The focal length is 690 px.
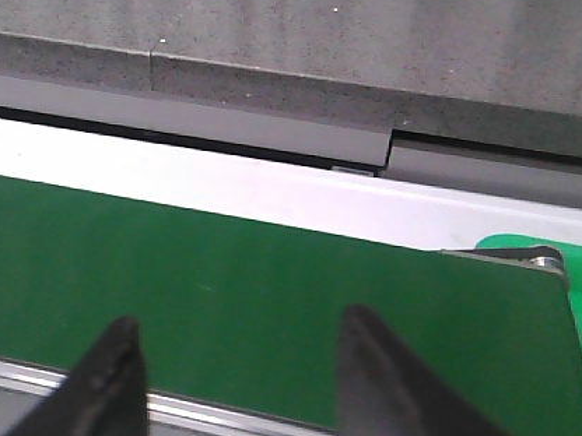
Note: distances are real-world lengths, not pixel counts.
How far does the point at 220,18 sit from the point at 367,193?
0.733 ft

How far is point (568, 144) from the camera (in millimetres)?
583

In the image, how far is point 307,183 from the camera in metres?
0.619

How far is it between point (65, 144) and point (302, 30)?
0.251 m

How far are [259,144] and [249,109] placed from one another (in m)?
0.036

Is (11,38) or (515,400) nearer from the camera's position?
(515,400)

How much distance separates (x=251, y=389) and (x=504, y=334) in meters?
0.149

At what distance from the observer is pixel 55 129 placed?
2.118 ft

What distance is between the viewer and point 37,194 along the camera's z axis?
45.8cm

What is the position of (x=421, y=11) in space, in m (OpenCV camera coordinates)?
(0.135, -0.214, 0.720)

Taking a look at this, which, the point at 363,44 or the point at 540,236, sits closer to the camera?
the point at 540,236

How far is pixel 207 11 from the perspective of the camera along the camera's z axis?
67.3cm

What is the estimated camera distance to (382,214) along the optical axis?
0.595 meters

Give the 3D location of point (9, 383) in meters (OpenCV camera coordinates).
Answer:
(-0.148, 0.087, 0.360)

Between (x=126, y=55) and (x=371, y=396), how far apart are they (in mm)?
543

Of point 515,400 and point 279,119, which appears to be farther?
point 279,119

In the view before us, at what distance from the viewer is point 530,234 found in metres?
0.594

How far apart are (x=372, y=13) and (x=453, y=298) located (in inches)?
15.14

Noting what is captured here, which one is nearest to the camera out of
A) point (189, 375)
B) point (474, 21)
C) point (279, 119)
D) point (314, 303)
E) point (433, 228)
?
point (189, 375)

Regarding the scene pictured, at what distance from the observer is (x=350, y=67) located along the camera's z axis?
0.601 meters

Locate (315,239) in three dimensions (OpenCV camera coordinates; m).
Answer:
(0.016, 0.014, 0.451)

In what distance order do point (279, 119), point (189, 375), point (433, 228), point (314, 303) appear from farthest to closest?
point (279, 119) → point (433, 228) → point (314, 303) → point (189, 375)

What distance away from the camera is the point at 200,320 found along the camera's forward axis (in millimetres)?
387
